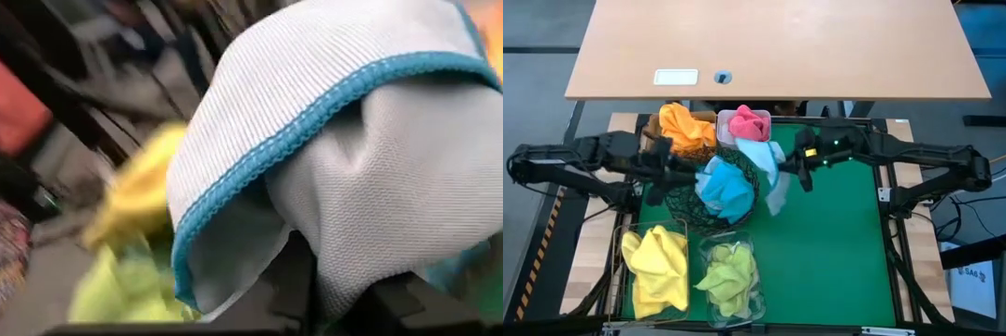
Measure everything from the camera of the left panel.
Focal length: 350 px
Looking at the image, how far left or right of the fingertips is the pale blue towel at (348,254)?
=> That's 3 mm to the right.
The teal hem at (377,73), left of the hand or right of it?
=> That's right.
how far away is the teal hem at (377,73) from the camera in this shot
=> 81 mm, roughly.
